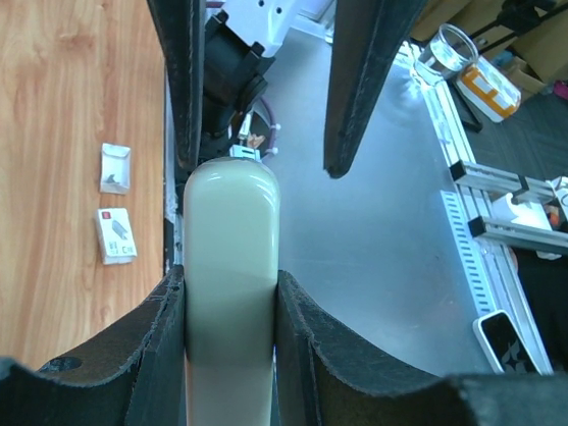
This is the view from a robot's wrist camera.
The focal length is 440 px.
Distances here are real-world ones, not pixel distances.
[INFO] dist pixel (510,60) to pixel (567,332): 2.868 m
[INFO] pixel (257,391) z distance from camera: 0.135 m
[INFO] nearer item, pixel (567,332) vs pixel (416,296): pixel (416,296)
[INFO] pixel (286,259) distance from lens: 0.533 m
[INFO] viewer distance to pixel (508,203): 0.835 m
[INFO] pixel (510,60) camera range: 3.218 m
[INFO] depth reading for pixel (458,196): 0.784 m
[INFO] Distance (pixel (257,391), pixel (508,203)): 0.812 m
